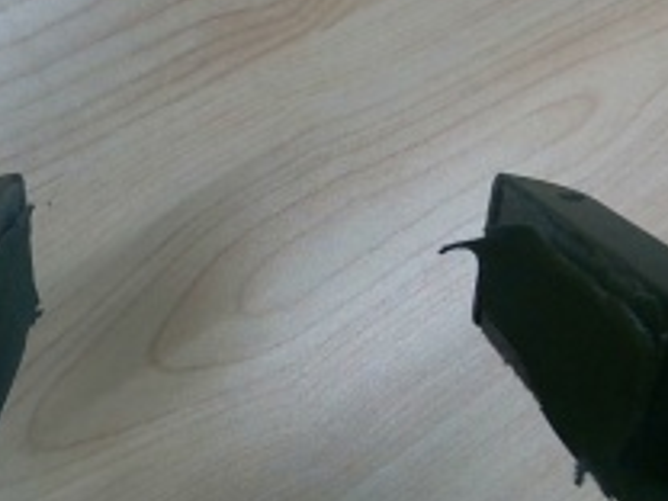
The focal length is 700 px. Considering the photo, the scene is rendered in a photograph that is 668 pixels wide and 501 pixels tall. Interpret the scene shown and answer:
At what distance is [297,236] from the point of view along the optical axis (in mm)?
156

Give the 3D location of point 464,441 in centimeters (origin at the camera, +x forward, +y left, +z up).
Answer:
(16.6, -2.8, -4.3)

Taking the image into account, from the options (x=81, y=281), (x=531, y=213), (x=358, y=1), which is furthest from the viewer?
(x=358, y=1)

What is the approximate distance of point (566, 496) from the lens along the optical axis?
0.572ft

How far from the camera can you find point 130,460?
14.0cm

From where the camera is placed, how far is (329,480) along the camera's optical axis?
0.155 meters

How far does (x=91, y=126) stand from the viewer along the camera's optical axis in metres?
0.141

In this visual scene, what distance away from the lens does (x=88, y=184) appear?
0.140 m

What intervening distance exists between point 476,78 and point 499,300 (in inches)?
3.21

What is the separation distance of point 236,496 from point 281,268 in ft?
0.162

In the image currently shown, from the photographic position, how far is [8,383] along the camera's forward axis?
0.291ft

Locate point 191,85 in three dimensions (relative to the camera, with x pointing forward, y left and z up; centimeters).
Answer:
(14.9, 3.1, 3.6)

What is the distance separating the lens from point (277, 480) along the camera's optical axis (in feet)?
0.494

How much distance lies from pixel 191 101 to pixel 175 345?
5.3 centimetres

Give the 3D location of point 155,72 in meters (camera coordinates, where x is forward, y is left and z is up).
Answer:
(0.147, 0.039, 0.039)

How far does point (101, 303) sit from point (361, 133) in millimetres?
70

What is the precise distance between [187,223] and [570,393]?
8.4 cm

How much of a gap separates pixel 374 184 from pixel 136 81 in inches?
2.29

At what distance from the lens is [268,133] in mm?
155

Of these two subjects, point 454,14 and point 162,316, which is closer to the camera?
point 162,316

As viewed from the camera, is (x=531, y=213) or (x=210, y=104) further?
(x=210, y=104)

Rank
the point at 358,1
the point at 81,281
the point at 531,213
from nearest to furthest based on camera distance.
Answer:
the point at 531,213 < the point at 81,281 < the point at 358,1
